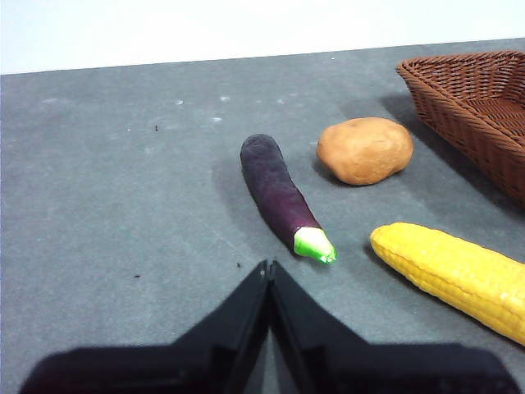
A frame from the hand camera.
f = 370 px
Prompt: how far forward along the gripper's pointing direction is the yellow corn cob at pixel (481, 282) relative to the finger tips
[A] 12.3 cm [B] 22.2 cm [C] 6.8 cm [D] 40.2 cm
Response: C

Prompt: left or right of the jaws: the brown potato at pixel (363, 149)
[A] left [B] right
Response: B

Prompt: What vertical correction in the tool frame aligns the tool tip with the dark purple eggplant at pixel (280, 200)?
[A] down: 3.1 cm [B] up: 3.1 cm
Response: A

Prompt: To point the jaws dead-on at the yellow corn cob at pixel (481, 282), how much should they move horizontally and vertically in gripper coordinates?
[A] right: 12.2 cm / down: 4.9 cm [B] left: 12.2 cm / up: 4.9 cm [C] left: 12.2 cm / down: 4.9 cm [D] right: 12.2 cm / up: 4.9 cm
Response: A

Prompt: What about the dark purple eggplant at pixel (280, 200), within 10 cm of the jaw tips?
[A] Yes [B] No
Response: B

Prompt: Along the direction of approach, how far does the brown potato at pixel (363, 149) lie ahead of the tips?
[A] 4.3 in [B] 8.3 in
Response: B

